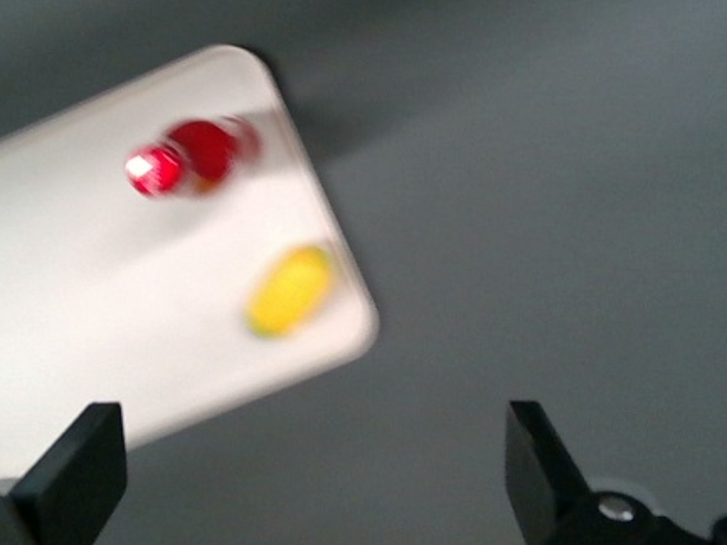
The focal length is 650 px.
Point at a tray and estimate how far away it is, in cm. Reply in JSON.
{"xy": [41, 275], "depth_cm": 52.2}
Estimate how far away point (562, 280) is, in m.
0.518
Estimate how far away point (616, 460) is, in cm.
53.4
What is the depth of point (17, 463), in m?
0.541
